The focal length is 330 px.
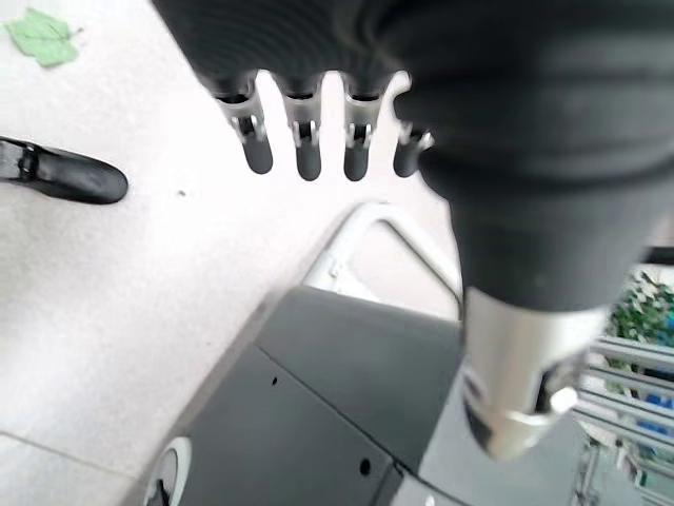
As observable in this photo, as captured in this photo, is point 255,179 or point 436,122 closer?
point 436,122

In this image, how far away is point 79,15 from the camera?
482mm

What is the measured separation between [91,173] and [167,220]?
0.391ft

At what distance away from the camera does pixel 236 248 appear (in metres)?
0.62

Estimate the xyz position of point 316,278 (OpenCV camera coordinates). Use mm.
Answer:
(-62, 20, 712)

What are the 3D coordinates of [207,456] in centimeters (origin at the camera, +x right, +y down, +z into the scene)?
(-17.8, 24.4, 42.7)

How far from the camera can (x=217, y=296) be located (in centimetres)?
60.3

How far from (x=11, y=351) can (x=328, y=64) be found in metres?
0.60

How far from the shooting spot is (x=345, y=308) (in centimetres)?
45.0

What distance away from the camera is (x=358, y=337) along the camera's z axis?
0.39 metres

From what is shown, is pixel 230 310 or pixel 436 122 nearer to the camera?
pixel 436 122

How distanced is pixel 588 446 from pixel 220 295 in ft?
1.98

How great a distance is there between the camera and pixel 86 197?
478mm

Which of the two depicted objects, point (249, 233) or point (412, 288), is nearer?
point (249, 233)

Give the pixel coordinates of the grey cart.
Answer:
(317,401)

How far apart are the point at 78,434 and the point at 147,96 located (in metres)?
0.53

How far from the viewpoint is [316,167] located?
0.637 feet

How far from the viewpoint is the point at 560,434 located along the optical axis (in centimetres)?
37.9
